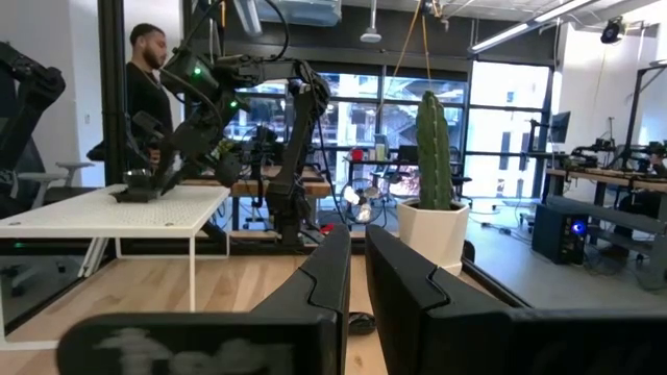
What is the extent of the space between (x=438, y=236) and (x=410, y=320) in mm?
613

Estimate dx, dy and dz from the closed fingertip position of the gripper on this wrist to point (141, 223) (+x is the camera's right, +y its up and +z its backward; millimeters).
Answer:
(-247, -29, -311)

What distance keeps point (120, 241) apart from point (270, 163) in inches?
51.66

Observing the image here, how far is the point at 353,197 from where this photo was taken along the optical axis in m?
4.002

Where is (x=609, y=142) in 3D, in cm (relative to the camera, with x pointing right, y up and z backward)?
(273.1, 42.3, -330.0)

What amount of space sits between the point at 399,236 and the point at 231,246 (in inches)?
14.62

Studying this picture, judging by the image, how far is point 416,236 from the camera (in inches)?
25.96

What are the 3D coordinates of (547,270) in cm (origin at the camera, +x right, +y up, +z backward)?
(192.3, -75.5, -299.0)

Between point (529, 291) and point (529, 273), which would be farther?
point (529, 273)

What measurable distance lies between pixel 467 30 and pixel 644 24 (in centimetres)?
184.2

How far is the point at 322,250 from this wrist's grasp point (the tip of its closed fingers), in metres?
0.027

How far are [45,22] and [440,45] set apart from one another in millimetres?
4291

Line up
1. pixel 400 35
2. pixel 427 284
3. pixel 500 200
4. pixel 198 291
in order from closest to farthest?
1. pixel 427 284
2. pixel 198 291
3. pixel 400 35
4. pixel 500 200

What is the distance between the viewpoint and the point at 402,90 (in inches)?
182.11

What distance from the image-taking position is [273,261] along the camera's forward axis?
28.33 inches

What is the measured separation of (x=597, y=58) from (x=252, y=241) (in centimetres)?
507.3

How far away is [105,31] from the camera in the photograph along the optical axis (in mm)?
671

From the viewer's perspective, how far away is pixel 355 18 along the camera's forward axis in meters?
4.451

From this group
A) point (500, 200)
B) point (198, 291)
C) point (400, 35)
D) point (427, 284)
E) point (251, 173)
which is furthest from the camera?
point (500, 200)

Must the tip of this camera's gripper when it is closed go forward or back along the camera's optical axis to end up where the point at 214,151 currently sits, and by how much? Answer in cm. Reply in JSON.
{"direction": "forward", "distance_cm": 45.7}

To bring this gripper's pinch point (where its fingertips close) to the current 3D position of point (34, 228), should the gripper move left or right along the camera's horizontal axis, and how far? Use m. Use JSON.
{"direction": "left", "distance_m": 0.347}

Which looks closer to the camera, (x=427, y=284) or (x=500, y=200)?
(x=427, y=284)

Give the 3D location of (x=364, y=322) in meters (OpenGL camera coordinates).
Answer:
(0.047, -0.194, -0.481)

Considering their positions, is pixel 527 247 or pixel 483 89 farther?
pixel 483 89

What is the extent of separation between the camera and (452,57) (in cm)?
460.5

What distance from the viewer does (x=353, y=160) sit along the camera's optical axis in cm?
460.6

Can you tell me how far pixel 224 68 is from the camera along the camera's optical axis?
55.2cm
